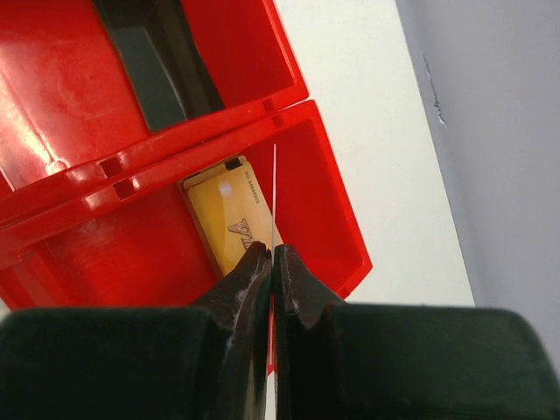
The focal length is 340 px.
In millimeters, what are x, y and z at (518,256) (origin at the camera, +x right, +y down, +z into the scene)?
(324, 67, 458)

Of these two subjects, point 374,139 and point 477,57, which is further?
point 477,57

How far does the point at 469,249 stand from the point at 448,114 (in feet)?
0.649

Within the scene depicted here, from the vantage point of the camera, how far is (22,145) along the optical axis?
0.178 metres

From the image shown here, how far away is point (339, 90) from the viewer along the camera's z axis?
0.342 meters

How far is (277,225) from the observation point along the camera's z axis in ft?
0.869

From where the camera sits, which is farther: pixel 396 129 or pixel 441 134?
pixel 441 134

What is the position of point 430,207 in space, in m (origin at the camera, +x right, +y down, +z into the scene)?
(0.195, 0.001, 0.437)

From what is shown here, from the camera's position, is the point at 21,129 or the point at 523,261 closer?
the point at 21,129

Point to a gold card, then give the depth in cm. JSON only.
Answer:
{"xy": [223, 214], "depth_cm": 23.6}

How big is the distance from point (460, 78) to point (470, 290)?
29.4 centimetres

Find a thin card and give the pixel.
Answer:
[274, 188]

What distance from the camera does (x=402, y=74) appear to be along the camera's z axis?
0.415m

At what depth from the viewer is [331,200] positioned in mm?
224

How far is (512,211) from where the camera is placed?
1.459 feet

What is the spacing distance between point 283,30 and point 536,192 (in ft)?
1.278

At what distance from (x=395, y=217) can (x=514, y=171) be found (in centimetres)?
17.6

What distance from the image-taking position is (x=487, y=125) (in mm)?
431

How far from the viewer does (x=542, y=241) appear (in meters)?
0.430
